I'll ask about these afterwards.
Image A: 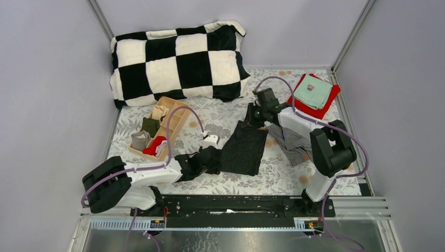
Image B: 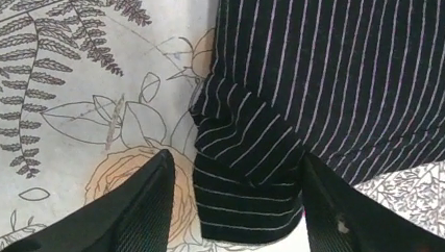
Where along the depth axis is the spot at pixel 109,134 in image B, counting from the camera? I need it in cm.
Roughly 15.4 cm.
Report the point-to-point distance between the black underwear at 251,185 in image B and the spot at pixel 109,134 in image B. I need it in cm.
Roughly 5.2 cm.
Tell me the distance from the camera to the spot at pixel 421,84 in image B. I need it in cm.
Roughly 16.5 cm.
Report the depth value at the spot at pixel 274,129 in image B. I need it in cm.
Roughly 15.7 cm.
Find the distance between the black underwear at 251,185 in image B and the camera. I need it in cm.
Roughly 16.1 cm.
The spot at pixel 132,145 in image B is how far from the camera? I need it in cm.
Roughly 15.7 cm.
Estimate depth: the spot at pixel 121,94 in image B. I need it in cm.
Roughly 15.2 cm.
